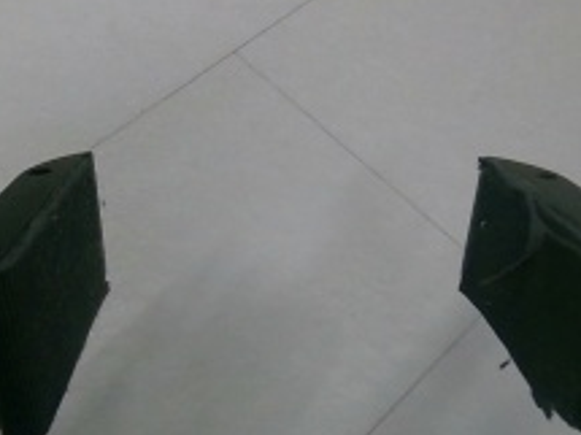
* **3D dist the spot at <344, 352> to the spot at <328, 112> (inches):** 2.6
* **the spot at <352, 49> camera distance (inches):** 6.7
* **the spot at <493, 12> depth from viewpoint (inches):** 7.2
* **nearer item, the spot at <301, 403> vs the spot at <328, 112>:** spot at <301, 403>
* **the spot at <139, 220> depth from viewpoint (inches):** 5.4
* **the spot at <282, 425> z distance from camera (inches):** 4.7
